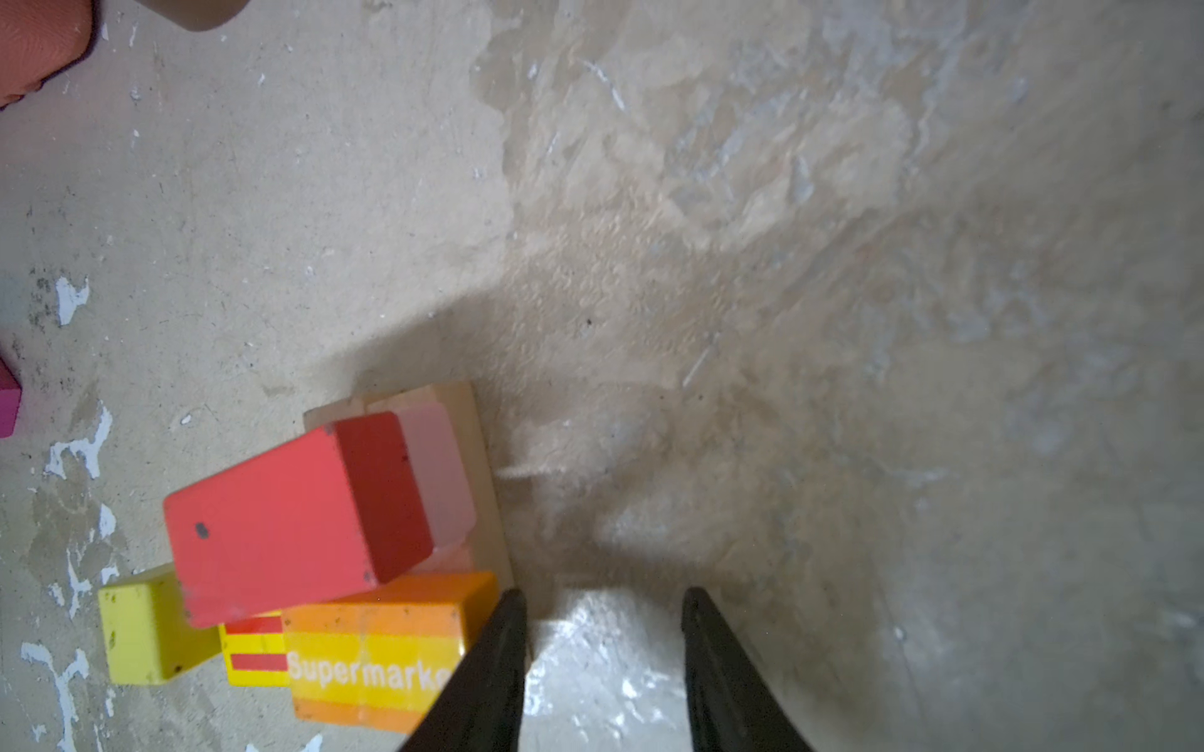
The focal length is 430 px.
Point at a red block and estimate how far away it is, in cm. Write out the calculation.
Pixel: (306, 526)
Endpoints: (275, 449), (316, 602)
Size in the image = sqrt((316 - 275)**2 + (602 - 449)**2) = 158 px
Real size ~ 2.8 cm
Distance from the camera = focal length * real size / size in the image = 430 * 2.8 / 158 = 7.6 cm
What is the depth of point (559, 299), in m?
0.109
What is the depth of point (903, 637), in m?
0.085
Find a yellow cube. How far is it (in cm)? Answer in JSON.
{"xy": [152, 643], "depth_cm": 12.8}
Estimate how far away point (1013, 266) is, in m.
0.077
